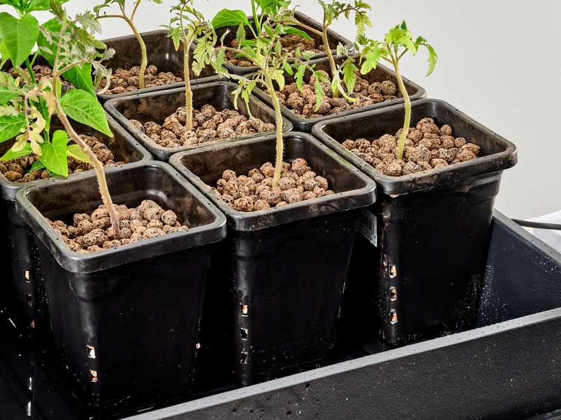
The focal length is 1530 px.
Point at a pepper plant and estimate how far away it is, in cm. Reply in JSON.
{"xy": [51, 101], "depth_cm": 103.0}
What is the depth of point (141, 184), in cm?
116.3
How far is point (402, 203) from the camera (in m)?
1.13
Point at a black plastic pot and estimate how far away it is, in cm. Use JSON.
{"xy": [126, 286], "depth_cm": 105.2}
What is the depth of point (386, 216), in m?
1.14
